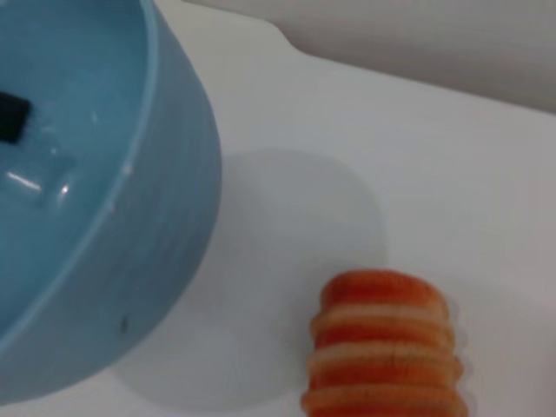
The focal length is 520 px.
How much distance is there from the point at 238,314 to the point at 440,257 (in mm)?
114

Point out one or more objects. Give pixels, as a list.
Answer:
- bread (382, 348)
- blue bowl (96, 200)

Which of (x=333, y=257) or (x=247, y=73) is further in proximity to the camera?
(x=247, y=73)

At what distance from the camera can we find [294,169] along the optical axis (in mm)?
338

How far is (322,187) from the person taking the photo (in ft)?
1.066

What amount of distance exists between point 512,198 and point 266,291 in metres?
0.151

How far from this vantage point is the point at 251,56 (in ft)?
1.375

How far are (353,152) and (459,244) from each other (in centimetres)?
9.3

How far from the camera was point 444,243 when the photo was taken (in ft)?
0.950

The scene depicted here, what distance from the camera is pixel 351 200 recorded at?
1.036ft

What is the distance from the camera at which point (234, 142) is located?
36.3 centimetres

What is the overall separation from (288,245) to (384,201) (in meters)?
0.063

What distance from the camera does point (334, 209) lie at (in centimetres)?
31.3

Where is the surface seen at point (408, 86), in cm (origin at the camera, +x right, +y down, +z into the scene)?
(8.8, -8.7, 37.5)

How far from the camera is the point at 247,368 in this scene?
0.272 m

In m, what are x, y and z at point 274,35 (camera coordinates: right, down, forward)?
(-0.007, -0.142, 0.428)
